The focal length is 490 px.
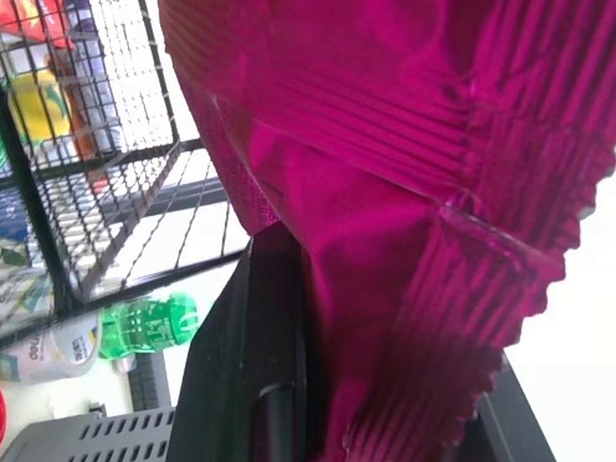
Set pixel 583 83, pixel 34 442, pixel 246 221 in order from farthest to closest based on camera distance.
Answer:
pixel 34 442
pixel 246 221
pixel 583 83

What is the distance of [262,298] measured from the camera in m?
0.068

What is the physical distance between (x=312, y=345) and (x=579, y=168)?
40 mm

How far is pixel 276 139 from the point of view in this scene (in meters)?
0.066

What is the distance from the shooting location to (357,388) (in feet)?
0.215

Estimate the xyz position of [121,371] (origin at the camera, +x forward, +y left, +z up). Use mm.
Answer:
(591, 229, -173)

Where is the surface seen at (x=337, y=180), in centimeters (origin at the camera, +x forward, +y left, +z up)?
(6.4, -0.4, 0.7)

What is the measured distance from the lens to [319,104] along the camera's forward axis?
0.062 meters

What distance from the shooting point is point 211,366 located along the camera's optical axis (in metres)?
0.063

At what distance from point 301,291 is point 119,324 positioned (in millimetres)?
495

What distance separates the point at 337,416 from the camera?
0.222 ft

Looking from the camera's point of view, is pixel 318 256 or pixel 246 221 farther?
pixel 246 221

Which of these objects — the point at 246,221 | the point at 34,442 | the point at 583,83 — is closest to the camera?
the point at 583,83

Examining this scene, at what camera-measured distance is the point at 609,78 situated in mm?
49

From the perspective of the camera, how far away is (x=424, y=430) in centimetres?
6.4

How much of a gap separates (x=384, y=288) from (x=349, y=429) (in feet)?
0.066

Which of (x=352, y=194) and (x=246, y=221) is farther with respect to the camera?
(x=246, y=221)

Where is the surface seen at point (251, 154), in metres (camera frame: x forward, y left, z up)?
(0.069, 0.008, 0.011)

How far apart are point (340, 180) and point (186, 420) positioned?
0.036m

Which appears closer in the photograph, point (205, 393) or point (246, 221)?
point (205, 393)

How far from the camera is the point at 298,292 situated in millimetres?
70

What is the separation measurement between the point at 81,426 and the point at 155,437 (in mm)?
66
